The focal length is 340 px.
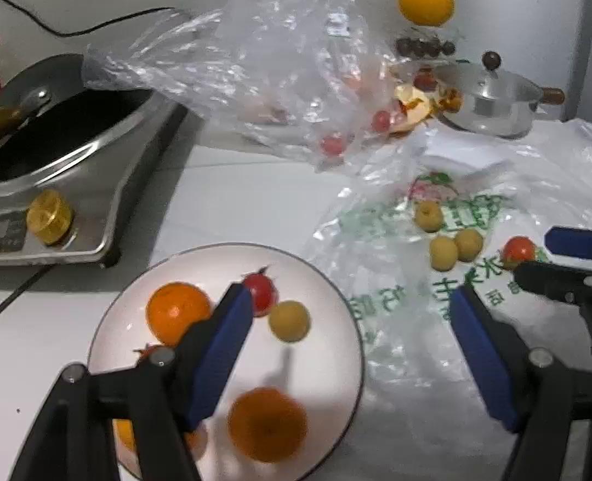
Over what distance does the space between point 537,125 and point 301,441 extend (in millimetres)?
531

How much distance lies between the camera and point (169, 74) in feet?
1.158

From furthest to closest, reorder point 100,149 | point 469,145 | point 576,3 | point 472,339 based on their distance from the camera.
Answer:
point 576,3
point 100,149
point 469,145
point 472,339

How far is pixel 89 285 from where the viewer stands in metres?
0.273

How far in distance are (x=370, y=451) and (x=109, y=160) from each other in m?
0.305

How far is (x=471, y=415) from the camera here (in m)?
0.160

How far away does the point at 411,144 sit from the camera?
262mm

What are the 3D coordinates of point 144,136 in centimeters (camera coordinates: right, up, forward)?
(-15.5, 9.9, 30.0)

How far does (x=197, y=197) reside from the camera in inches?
13.89

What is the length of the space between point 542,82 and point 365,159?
2.314 ft

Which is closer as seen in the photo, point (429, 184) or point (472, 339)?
point (472, 339)

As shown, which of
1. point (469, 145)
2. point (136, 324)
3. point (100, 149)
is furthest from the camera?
point (100, 149)

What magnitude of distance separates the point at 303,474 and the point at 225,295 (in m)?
0.096

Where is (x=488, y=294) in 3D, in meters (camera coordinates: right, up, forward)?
(0.142, -0.044, 0.220)

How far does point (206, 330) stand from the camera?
0.310ft

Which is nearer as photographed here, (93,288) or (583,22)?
(93,288)

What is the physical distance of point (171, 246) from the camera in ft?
0.984

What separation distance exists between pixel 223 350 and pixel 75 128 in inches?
13.63

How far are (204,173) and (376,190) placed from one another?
0.212 m

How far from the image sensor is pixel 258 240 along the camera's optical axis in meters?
0.294

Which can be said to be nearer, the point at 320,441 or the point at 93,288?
the point at 320,441

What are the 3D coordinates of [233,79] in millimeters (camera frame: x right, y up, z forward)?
(-82, 194, 375)

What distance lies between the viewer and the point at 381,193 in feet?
0.934
